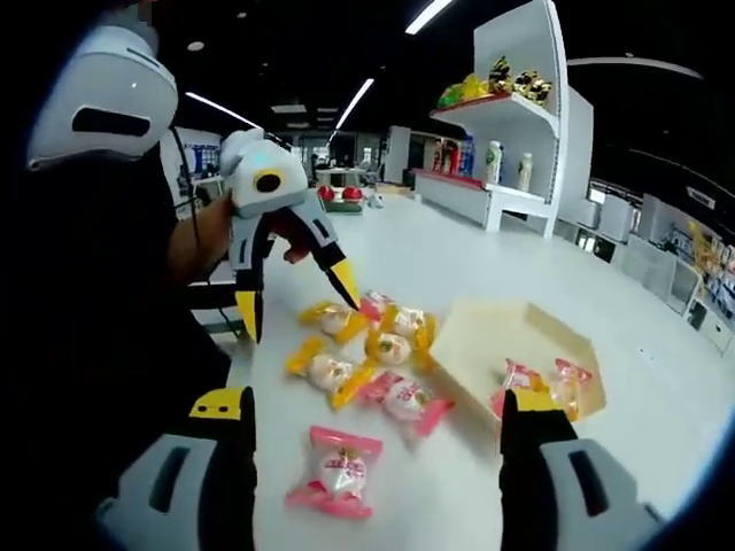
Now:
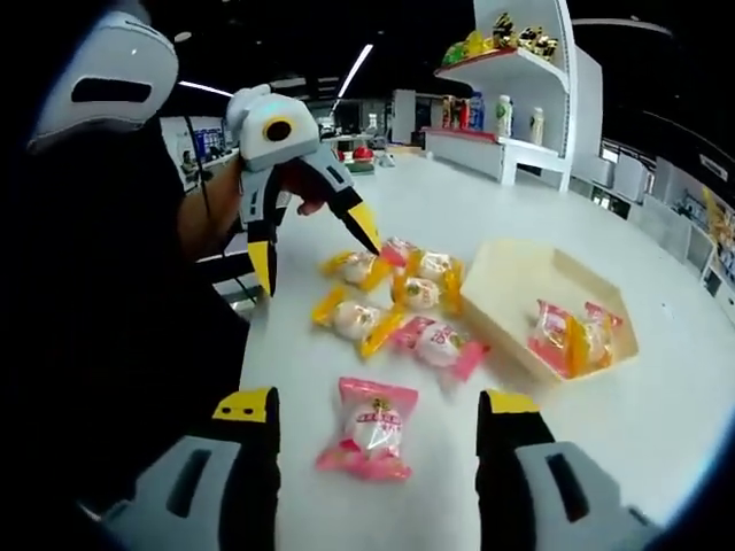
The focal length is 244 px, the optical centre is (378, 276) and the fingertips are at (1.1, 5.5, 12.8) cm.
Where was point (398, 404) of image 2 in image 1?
[363, 453]
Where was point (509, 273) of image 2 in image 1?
[481, 330]
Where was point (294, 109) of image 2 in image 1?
[285, 161]
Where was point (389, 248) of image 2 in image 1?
[367, 302]
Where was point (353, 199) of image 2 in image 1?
[336, 255]
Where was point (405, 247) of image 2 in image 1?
[383, 301]
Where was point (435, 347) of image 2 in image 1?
[401, 403]
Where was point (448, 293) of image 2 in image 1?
[418, 350]
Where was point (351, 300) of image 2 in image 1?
[326, 354]
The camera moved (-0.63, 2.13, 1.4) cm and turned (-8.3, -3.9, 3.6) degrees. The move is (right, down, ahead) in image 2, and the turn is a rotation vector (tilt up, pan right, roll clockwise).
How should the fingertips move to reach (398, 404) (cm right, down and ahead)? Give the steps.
Match in image 1: (363, 453)
Lens distortion: too large to triangulate
Depth ≈ 13.3 cm
Right of the camera ≈ 1.2 cm
Down from the camera ≈ 7.8 cm
Offset = (right, down, depth) − fingertips = (1.2, 7.8, 13.3) − (1.1, 5.5, 12.8) = (0.1, 2.3, 0.5) cm
If I closed now, would that point be between the fingertips? no
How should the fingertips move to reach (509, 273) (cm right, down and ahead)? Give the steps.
Match in image 1: (481, 330)
Lens distortion: too large to triangulate
Depth ≈ 25.7 cm
Right of the camera ≈ 15.4 cm
Down from the camera ≈ -0.3 cm
Offset = (right, down, depth) − fingertips = (15.4, -0.3, 25.7) − (1.1, 5.5, 12.8) = (14.3, -5.8, 12.9) cm
If I closed now, would that point be between the fingertips? no
